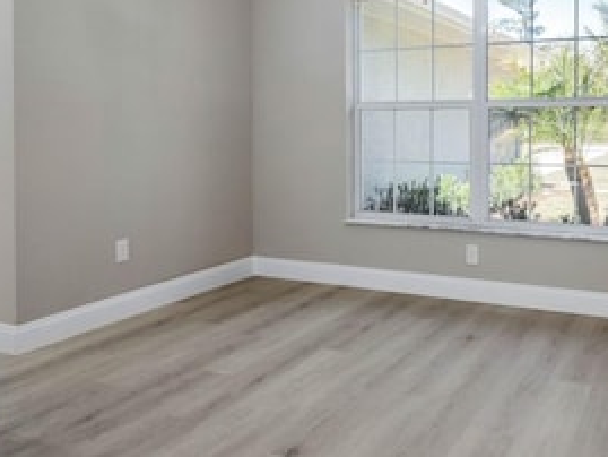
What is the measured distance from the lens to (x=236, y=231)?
4653mm

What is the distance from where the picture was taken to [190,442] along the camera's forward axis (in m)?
2.40

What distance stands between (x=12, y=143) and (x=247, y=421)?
1.85m

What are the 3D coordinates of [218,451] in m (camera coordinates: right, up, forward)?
(-0.26, -0.73, 2.32)

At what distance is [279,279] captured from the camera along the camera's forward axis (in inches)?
184

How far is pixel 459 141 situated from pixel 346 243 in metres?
1.07

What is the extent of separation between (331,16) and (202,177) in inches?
55.8

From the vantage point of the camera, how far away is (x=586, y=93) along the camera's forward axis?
3416 mm

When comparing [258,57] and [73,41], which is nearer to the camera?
[73,41]

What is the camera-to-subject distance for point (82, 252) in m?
3.67

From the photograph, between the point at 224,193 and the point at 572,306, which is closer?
the point at 572,306

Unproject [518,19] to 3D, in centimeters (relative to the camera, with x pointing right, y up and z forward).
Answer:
(136, 132, 358)

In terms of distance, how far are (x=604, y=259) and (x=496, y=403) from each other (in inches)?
55.4

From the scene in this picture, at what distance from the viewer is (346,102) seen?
426 centimetres

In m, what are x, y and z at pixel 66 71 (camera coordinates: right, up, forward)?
(-1.23, 0.86, 3.46)

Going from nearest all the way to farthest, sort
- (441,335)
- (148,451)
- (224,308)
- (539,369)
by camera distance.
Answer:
(148,451)
(539,369)
(441,335)
(224,308)

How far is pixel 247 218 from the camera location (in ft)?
15.6

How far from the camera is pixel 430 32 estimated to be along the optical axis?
13.0ft

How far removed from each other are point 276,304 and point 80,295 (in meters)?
1.10

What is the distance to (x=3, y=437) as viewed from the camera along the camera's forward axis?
2547 millimetres

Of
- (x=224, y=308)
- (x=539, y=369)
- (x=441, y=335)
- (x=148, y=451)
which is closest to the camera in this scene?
(x=148, y=451)

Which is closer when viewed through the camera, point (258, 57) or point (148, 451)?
point (148, 451)

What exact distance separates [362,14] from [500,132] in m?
1.31
